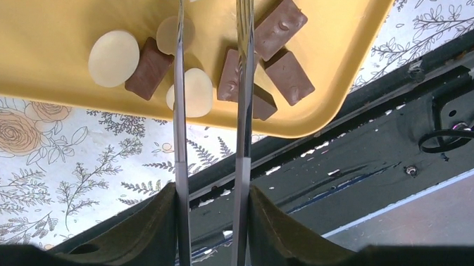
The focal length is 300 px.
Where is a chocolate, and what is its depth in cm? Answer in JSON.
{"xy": [284, 21], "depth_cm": 18.3}
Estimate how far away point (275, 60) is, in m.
0.199
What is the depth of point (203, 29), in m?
0.196
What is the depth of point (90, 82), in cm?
20.8
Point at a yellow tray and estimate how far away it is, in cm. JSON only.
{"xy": [13, 53], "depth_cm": 19.1}
